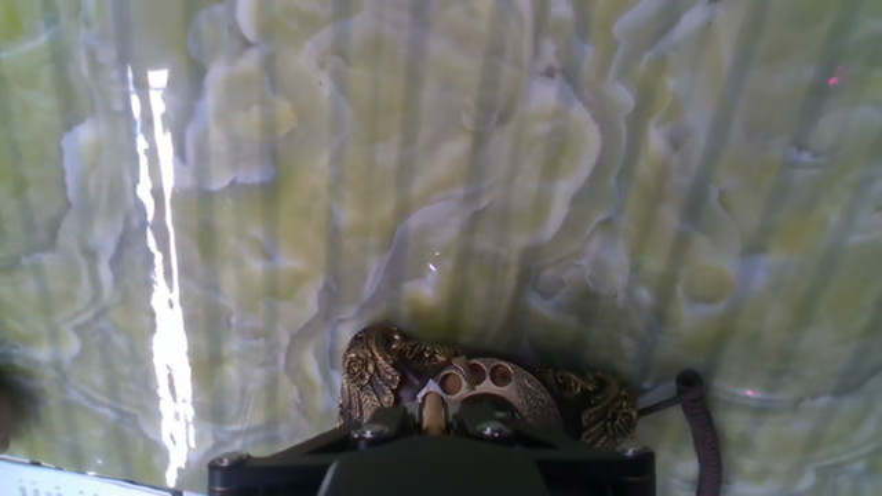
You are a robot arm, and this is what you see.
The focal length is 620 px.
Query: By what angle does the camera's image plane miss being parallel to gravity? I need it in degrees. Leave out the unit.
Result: 61
